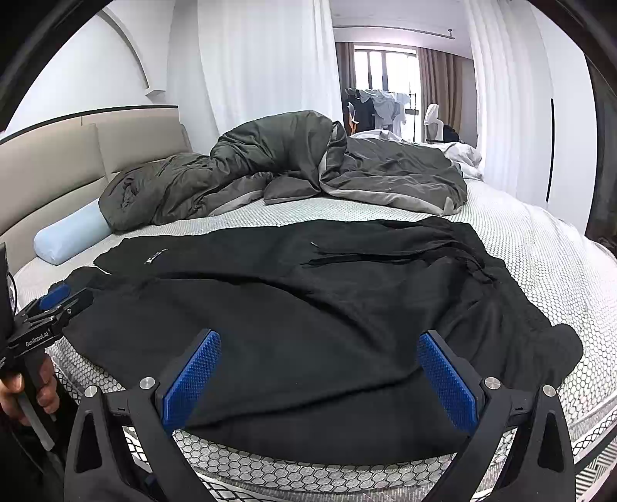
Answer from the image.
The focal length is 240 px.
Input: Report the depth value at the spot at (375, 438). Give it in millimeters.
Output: Approx. 129 mm.
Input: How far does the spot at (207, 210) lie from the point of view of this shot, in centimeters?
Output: Approx. 83.3 cm.
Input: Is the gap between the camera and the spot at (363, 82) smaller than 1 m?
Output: No.
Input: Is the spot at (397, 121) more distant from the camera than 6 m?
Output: No.
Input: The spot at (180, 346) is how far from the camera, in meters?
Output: Approx. 0.232 m.
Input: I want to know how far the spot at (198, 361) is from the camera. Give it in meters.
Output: Approx. 0.092 m.
